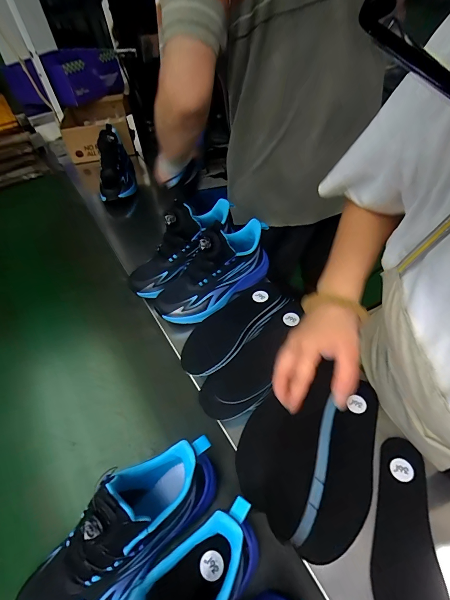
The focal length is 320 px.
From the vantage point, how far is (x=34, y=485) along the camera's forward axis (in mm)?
459

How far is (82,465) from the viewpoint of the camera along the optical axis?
479 millimetres

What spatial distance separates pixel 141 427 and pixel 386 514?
1.173 feet

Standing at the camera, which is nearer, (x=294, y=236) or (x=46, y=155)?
(x=294, y=236)

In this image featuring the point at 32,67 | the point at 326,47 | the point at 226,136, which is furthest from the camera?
the point at 226,136

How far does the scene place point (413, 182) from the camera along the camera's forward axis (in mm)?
250

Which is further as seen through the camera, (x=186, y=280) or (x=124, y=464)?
(x=186, y=280)

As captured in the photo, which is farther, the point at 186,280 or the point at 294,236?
the point at 294,236

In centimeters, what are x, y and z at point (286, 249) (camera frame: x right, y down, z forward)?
(16.7, -13.8, 86.4)

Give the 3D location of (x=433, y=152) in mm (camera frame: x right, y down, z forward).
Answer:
(145, -103, 221)

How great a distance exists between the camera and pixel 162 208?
1.091 metres

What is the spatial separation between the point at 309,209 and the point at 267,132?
0.204 meters

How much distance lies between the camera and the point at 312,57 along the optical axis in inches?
21.66

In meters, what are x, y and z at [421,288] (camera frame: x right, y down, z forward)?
(0.151, -0.009, 0.243)

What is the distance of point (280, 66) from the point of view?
552 mm

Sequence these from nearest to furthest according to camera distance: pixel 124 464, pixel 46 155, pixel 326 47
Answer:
pixel 124 464, pixel 326 47, pixel 46 155

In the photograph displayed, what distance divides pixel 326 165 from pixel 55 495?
0.776 meters

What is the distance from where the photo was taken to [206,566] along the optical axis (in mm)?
363

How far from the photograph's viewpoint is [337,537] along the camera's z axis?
36.8cm

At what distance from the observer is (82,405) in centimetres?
53.0

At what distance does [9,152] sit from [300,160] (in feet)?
3.220

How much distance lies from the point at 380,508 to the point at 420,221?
350 millimetres

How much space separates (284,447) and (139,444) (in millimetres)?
248
